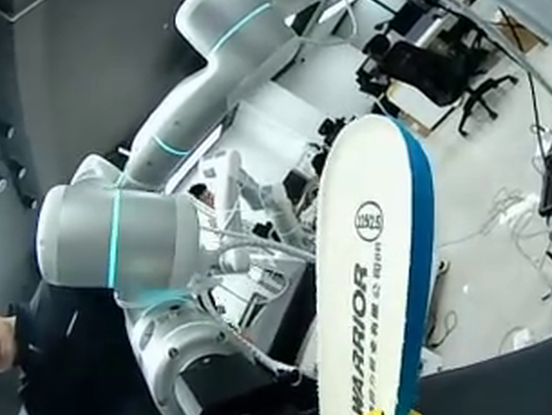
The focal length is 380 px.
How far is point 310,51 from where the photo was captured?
6111mm

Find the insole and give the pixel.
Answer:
(371, 267)

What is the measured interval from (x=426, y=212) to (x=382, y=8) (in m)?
5.91

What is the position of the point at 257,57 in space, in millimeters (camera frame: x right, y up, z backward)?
(-37, 210, -514)

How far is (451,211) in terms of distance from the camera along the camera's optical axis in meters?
2.31

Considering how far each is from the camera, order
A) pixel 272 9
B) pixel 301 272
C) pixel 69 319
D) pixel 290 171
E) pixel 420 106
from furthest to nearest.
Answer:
pixel 290 171 > pixel 420 106 > pixel 301 272 > pixel 69 319 > pixel 272 9

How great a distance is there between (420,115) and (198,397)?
13.431 ft

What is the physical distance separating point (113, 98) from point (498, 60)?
4.18 metres

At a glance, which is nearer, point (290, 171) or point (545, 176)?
point (545, 176)

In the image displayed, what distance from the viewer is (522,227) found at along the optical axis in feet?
4.84

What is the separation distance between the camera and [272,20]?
20.29 inches

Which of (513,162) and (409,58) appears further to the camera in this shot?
(409,58)

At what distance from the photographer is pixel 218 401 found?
0.21 m

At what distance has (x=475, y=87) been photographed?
291.8cm

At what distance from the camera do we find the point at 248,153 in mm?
5593

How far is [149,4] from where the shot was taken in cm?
368.6

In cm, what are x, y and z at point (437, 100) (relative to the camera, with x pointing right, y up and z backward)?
(120.2, 88.4, -275.9)

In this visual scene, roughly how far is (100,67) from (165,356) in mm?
4278
